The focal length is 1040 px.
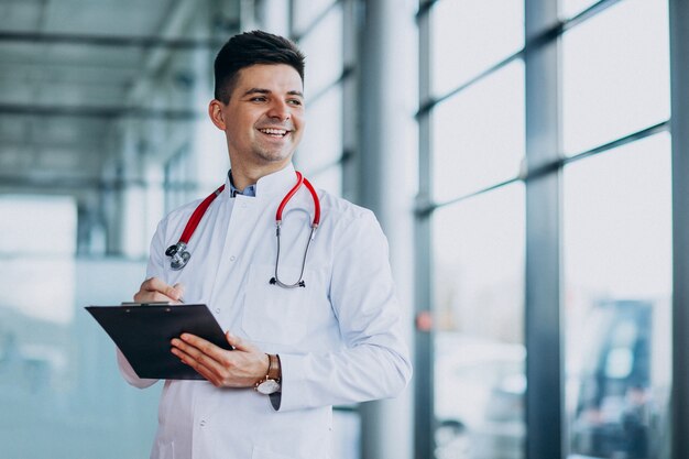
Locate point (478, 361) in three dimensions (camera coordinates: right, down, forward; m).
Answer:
(0.69, 0.68, 5.39)

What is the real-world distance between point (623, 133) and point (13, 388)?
3719mm

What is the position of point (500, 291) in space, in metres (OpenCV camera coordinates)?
(0.75, 0.30, 5.05)

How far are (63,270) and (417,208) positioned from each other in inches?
82.4

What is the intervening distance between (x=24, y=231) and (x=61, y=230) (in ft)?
0.67

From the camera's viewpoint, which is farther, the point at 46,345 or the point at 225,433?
the point at 46,345

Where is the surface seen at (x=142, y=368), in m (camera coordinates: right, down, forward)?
(-0.39, 0.26, 1.99)

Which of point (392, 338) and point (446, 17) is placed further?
point (446, 17)

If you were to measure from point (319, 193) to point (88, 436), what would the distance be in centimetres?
407

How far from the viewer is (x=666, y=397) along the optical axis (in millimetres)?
4117

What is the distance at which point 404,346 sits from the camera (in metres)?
1.96

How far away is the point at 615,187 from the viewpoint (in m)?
4.02

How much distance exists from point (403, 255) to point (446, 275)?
29 centimetres

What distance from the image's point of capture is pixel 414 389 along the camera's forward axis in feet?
19.7

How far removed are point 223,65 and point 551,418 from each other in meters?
2.73

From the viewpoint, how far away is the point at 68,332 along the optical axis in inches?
236

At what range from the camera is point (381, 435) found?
5984mm

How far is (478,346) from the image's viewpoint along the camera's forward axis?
17.5ft

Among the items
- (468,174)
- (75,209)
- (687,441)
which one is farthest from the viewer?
(75,209)

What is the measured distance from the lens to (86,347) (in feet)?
19.6

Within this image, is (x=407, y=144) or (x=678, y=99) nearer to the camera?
(x=678, y=99)

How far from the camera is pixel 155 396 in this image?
584 centimetres

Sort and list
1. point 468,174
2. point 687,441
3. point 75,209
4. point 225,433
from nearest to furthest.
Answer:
point 225,433, point 687,441, point 468,174, point 75,209
